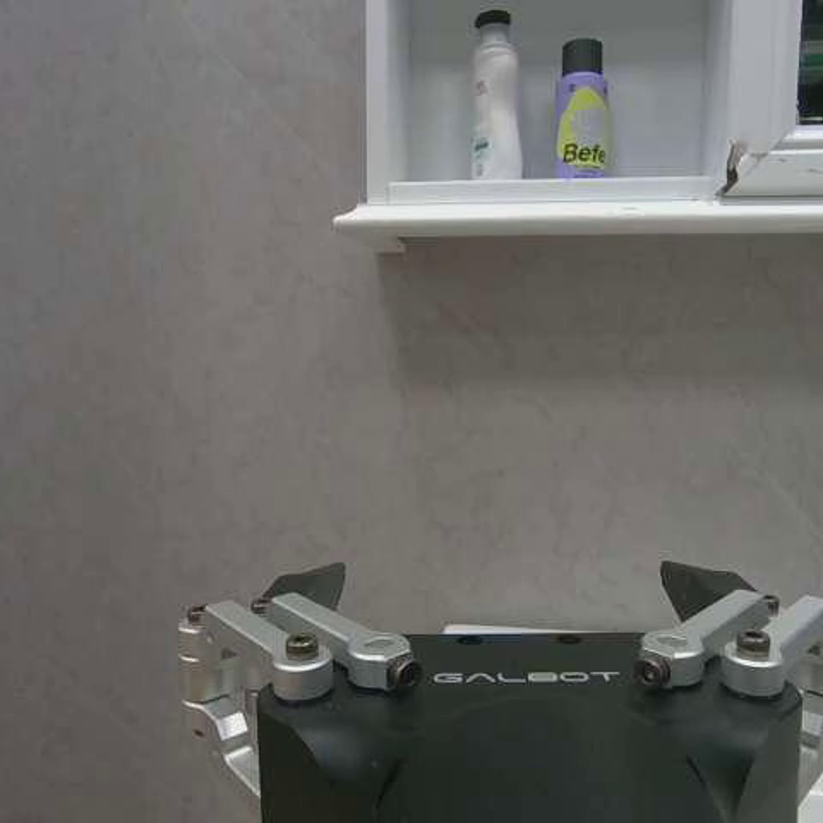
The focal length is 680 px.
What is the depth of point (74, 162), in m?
0.680
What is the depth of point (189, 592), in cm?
71.8
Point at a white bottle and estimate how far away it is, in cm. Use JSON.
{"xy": [498, 155], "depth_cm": 56.9}
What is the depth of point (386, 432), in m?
0.670
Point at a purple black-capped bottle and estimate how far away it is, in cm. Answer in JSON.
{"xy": [582, 112], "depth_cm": 55.3}
